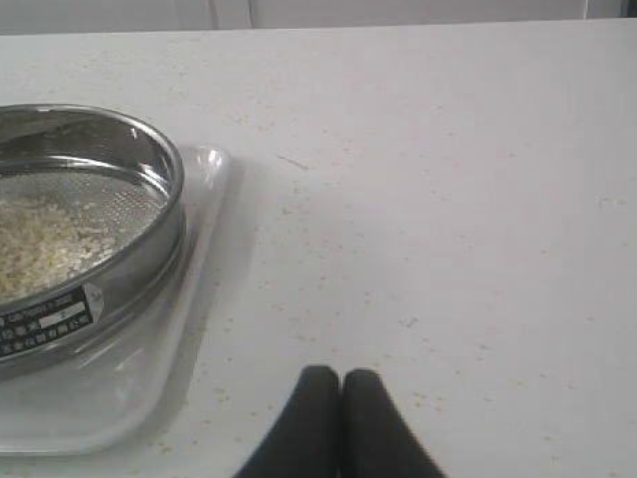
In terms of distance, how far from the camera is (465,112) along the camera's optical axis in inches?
21.13

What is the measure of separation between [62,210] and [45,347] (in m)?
0.13

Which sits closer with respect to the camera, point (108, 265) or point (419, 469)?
point (419, 469)

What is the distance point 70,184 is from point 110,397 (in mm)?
188

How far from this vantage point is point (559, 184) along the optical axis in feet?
1.49

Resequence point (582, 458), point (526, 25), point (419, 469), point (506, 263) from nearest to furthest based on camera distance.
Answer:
point (419, 469) < point (582, 458) < point (506, 263) < point (526, 25)

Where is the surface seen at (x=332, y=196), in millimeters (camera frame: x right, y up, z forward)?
(9, 29, 460)

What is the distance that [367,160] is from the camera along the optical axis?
1.614ft

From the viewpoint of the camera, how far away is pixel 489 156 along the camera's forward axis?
1.588 ft

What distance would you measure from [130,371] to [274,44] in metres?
0.42

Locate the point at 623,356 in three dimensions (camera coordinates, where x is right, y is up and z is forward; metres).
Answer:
(0.152, -0.058, 0.336)

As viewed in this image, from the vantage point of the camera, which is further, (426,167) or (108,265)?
(426,167)

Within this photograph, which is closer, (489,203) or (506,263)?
(506,263)

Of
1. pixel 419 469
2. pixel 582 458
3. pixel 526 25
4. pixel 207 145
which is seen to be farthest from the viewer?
pixel 526 25

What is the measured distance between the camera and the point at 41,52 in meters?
0.69

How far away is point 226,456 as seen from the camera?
308 mm

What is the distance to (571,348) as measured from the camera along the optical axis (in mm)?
342

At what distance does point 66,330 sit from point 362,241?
0.578ft

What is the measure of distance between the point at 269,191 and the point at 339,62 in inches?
8.38

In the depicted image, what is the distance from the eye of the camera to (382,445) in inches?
3.54

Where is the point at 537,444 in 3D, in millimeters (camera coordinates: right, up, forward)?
(97, -91, 301)

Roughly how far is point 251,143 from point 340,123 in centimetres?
7.3

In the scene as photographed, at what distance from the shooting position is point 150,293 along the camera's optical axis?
37.9 cm
